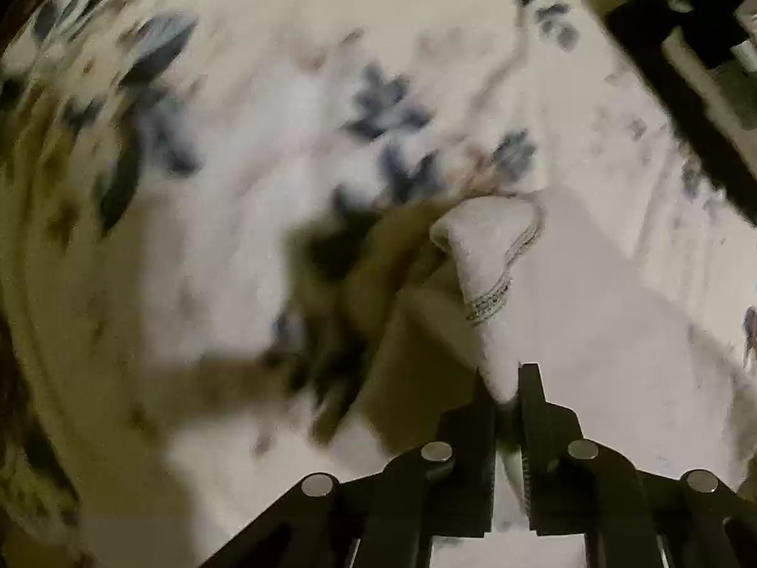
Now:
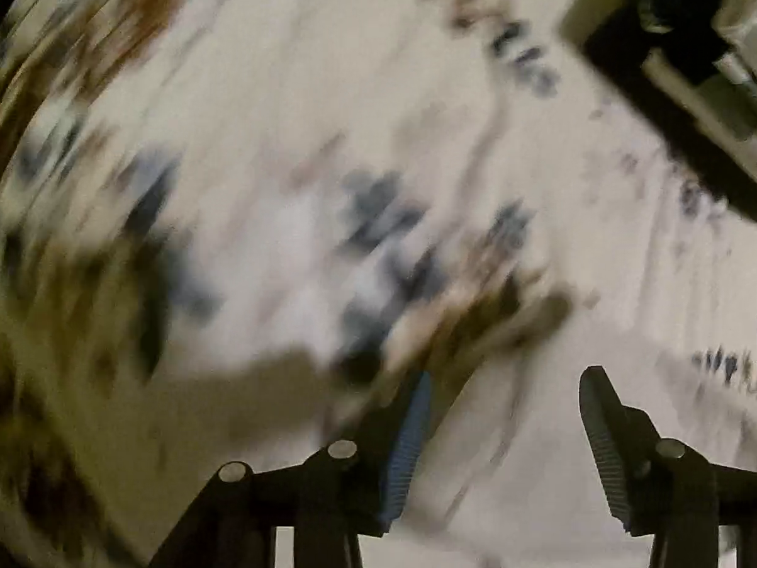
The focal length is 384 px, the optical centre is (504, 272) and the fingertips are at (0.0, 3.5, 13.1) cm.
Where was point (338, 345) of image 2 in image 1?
[318, 227]
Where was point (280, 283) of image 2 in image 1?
[270, 154]
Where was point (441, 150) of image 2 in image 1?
[456, 70]
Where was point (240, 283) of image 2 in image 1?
[228, 147]
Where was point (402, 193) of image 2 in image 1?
[412, 97]
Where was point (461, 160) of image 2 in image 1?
[475, 83]
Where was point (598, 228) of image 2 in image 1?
[601, 179]
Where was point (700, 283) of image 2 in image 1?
[693, 261]
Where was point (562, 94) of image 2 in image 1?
[581, 50]
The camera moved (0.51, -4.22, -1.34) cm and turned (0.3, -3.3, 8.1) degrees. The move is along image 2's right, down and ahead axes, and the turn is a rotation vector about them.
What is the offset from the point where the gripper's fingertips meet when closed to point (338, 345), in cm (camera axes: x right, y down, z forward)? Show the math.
In image 1: (318, 227)
Lens distortion: too large to triangulate
Depth by eye ≈ 17.2 cm
Right of the camera ≈ -8.1 cm
Down from the camera ≈ 3.6 cm
Offset = (right, down, depth) - fingertips = (-8.1, 3.6, 17.2) - (0.0, 3.5, 13.1) = (-8.1, 0.1, 4.1) cm
Would closing now pinch that exact spot? no
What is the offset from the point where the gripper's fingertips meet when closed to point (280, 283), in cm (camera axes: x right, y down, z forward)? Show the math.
In image 1: (270, 154)
Lens distortion: too large to triangulate
Depth by eye ≈ 16.2 cm
Right of the camera ≈ -10.8 cm
Down from the camera ≈ 0.6 cm
Offset = (right, down, depth) - fingertips = (-10.8, 0.6, 16.2) - (0.0, 3.5, 13.1) = (-10.8, -2.9, 3.1) cm
Would closing now pinch that exact spot? no
